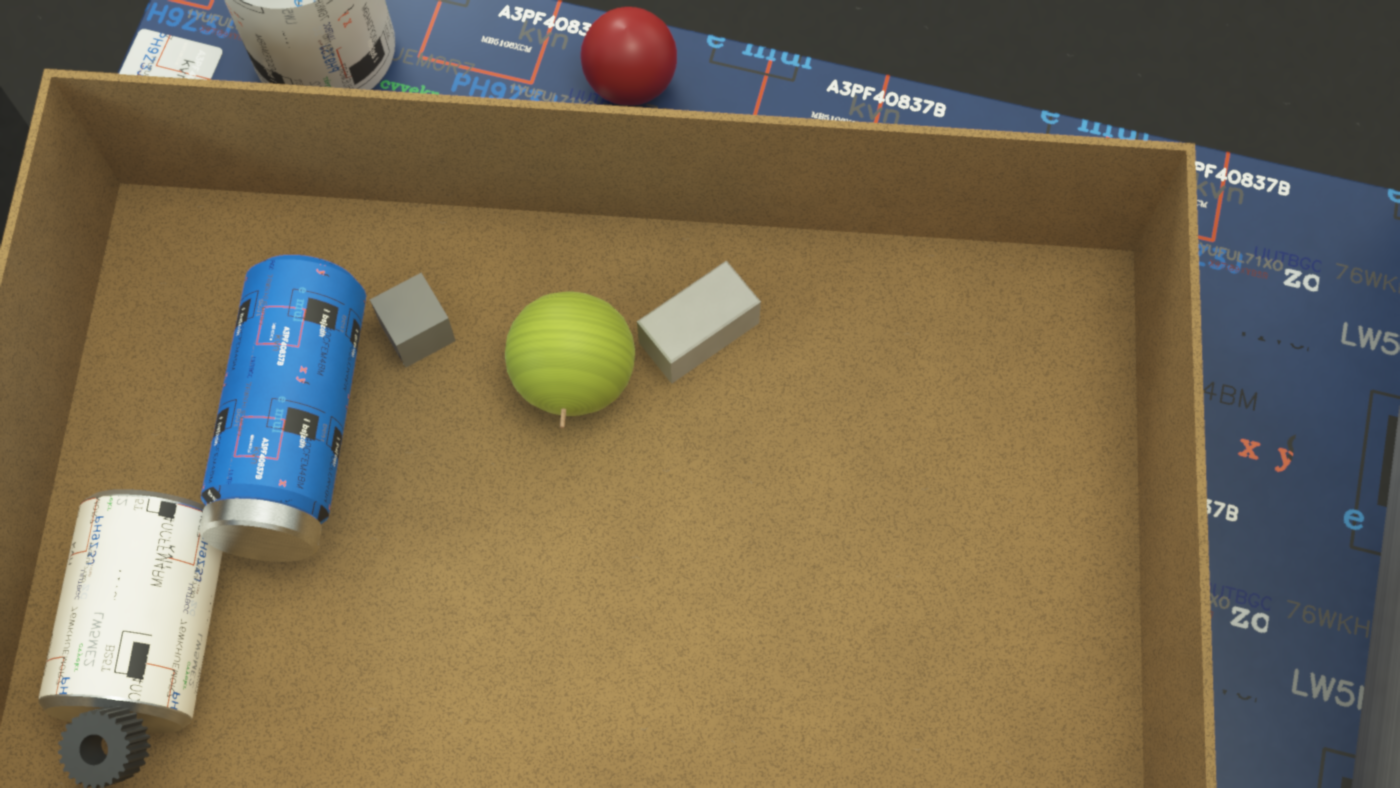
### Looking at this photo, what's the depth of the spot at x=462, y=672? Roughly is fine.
0.92 m, roughly.

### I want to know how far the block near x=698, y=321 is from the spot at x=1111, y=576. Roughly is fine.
About 0.26 m.

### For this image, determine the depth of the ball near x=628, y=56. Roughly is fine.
That's 1.00 m.

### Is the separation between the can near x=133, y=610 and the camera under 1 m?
yes

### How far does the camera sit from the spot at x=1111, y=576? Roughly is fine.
0.94 m, roughly.

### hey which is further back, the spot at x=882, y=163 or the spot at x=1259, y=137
It's the spot at x=1259, y=137.

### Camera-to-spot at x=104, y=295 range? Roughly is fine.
Maybe 1.00 m.

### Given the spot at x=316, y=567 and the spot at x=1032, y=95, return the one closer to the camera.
Closer: the spot at x=316, y=567

